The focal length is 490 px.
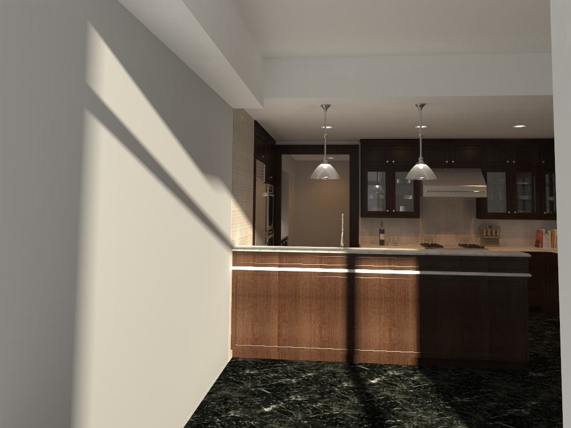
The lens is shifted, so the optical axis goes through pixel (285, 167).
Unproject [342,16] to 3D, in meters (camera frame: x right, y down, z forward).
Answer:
(0.45, -1.18, 3.85)

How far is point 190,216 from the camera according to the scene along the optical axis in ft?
11.6

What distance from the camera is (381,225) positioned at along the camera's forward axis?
25.3 ft

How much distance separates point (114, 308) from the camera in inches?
91.2

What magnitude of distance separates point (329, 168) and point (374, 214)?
9.65ft

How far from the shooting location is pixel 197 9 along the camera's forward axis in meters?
2.59

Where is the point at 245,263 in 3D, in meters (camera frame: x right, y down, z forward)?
(-0.40, 0.96, 4.91)

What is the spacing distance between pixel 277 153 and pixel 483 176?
3.30m

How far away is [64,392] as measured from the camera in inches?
74.4

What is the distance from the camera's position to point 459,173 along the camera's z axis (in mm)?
7593

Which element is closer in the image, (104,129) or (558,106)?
(558,106)

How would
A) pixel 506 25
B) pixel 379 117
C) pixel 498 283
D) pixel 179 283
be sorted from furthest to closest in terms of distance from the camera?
pixel 379 117 > pixel 498 283 > pixel 506 25 > pixel 179 283

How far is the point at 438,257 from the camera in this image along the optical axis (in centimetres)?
472

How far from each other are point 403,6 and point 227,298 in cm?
304

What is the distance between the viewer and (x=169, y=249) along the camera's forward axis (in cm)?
308

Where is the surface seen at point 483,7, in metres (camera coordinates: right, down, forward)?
(1.46, -1.18, 3.63)

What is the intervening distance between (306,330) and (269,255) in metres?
0.81

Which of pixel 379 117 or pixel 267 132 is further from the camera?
pixel 267 132

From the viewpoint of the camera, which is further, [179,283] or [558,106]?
[179,283]

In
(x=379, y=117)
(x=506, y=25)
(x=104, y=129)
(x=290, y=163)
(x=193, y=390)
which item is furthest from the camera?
(x=290, y=163)

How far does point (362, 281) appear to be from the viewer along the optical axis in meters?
4.78

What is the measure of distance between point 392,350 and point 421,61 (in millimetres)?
2806

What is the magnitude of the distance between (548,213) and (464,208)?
121cm
